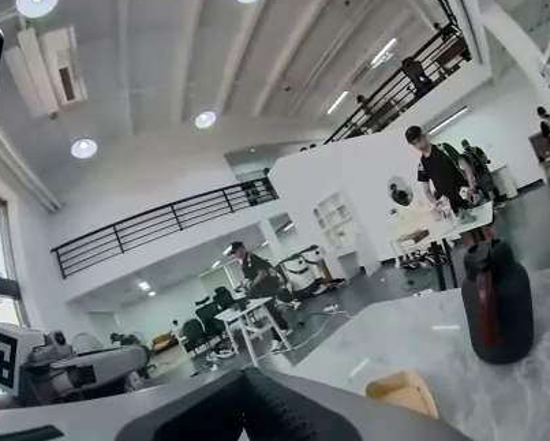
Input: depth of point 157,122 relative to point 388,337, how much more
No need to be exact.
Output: About 4.7 m
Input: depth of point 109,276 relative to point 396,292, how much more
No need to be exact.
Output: About 1.0 m
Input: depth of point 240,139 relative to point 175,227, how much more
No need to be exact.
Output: About 1.9 m
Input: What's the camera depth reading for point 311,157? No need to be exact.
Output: About 4.9 m
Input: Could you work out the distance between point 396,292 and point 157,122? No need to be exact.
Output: About 6.7 m
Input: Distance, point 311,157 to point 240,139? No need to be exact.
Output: About 2.8 m
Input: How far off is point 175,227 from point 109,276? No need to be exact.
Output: About 1.9 m
